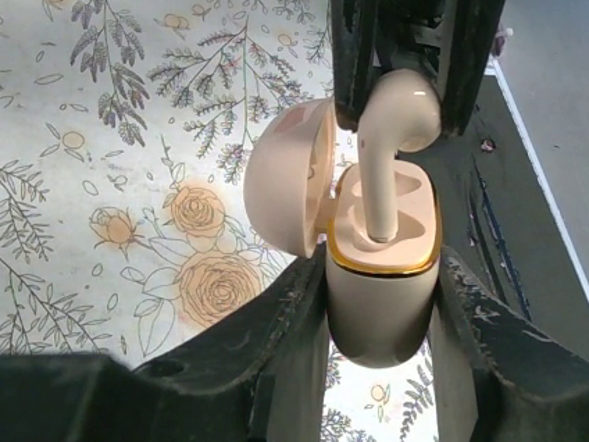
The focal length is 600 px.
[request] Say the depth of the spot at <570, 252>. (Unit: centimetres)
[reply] About 39.6 cm
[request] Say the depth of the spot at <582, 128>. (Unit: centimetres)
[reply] About 46.7 cm
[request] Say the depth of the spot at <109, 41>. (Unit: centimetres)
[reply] About 32.6 cm
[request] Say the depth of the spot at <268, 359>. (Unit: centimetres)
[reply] About 8.1 cm
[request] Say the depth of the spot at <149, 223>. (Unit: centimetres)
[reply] About 29.0 cm
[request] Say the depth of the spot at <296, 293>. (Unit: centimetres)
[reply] About 10.9 cm
